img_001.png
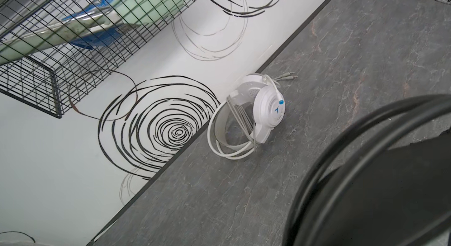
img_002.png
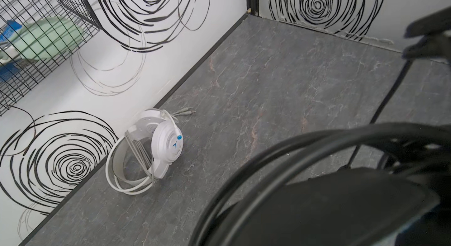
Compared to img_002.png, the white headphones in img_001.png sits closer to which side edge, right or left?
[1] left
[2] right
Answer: [2] right
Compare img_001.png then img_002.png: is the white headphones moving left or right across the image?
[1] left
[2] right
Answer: [1] left
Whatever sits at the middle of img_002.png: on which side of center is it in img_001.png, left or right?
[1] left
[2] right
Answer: [2] right
